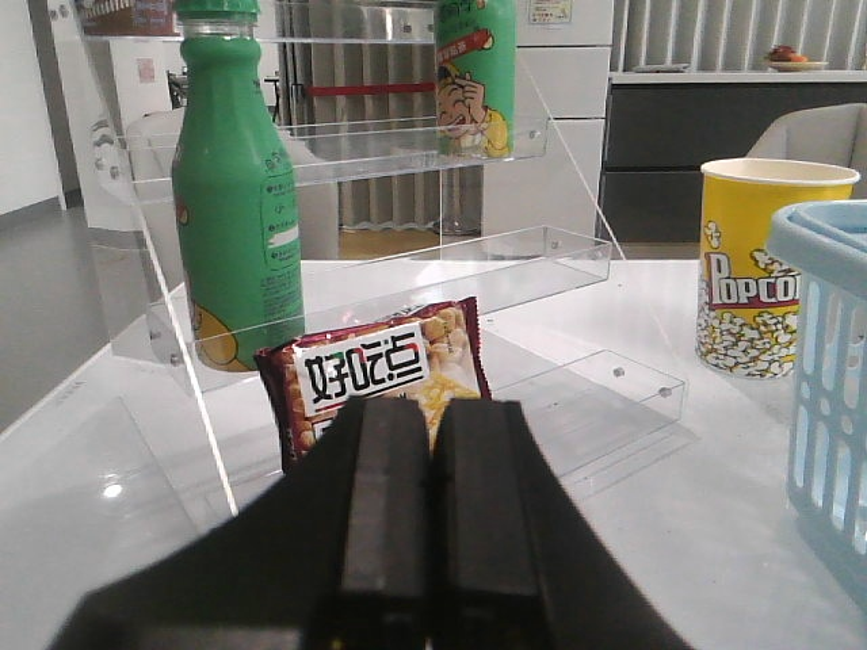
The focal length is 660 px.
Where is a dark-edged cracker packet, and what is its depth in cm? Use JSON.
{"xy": [381, 373], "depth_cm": 37.5}
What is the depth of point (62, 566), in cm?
37.8
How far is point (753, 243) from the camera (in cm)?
54.3
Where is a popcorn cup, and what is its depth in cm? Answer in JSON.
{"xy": [752, 285], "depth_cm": 55.6}
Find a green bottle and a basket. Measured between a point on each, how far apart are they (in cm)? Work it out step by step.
Green bottle: pixel (241, 218), depth ≈ 35.5 cm
Basket: pixel (827, 352), depth ≈ 35.0 cm
Difference in the image plane ≈ 31.6 cm
Depth difference = 35.5 - 35.0 = 0.5 cm
Distance = √(difference in the image plane² + depth difference²) = √(31.6² + 0.5²) = 31.6 cm
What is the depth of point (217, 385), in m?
0.377
